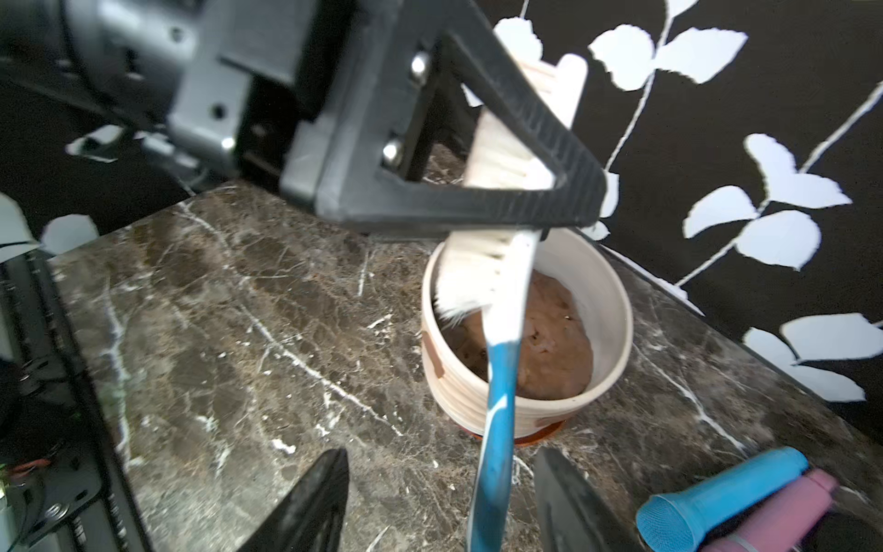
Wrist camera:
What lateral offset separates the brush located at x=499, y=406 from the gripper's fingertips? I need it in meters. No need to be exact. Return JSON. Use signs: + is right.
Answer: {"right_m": 0.02}
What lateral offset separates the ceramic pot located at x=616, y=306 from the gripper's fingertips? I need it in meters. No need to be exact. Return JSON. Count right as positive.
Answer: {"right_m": 0.18}
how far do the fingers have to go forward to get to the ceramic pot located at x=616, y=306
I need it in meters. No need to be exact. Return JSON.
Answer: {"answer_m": 0.21}
